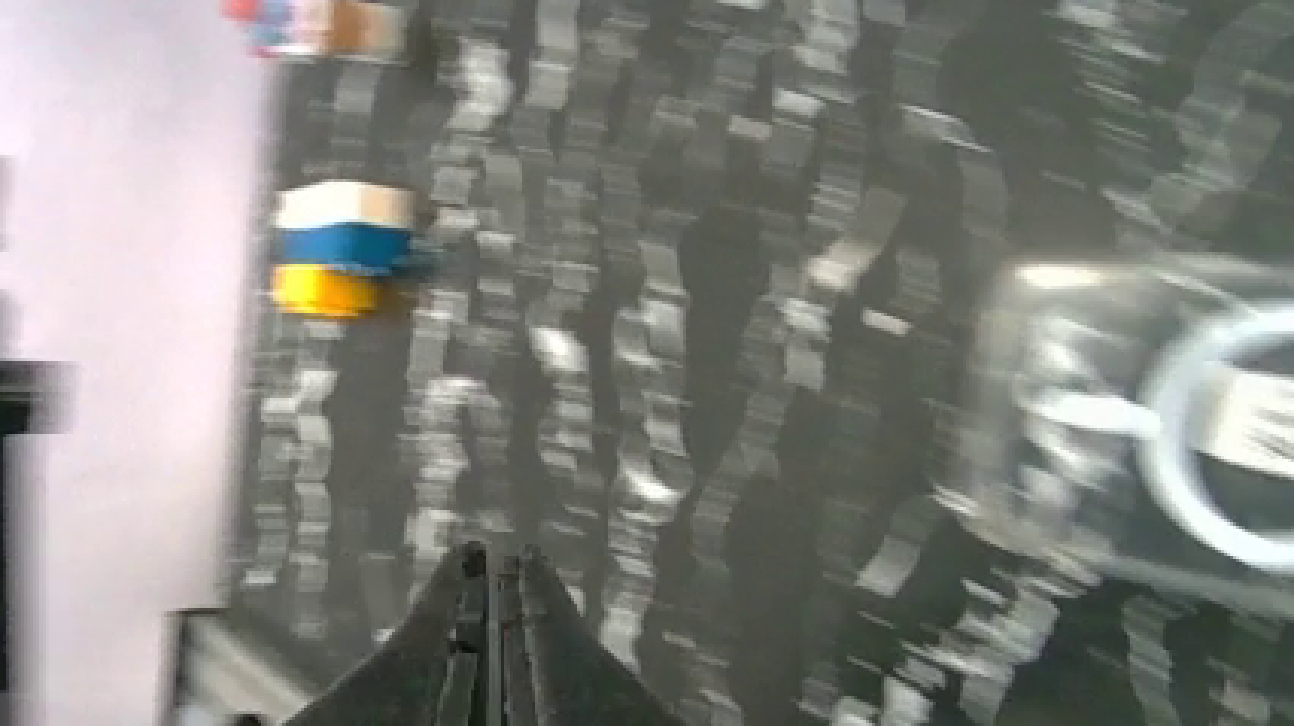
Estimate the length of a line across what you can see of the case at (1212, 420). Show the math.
Physical span ≈ 7.8 cm
Edges: (1210, 596), (1214, 259)
Span in the image = √((1214 − 1210)² + (596 − 259)²) = 337 px
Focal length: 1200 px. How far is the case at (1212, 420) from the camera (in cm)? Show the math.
Depth = focal length × physical span ÷ span in the image = 1200 × 7.8 ÷ 337 = 27.8 cm
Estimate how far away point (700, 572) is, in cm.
40.6
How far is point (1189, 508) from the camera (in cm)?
27.6
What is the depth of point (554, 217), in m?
0.487
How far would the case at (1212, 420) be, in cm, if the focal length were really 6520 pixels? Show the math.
Depth = focal length × physical span ÷ span in the image = 6520 × 7.8 ÷ 337 = 150.9 cm
